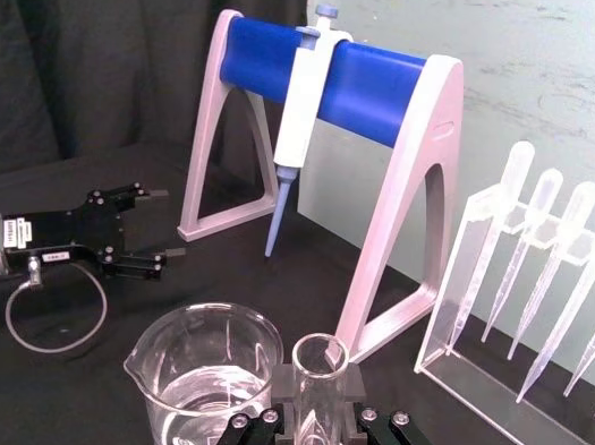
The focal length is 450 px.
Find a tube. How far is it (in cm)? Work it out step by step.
Location: (325, 411)
Opposite edges: (295, 401), (343, 401)
Apparent size = 343 - 295 = 48 px
Real size ≈ 1.6 cm
Distance from the camera = focal length * real size / apparent size = 450 * 1.6 / 48 = 15.0 cm
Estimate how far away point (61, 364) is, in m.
0.414
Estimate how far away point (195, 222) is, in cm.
59.4
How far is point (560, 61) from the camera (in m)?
0.602
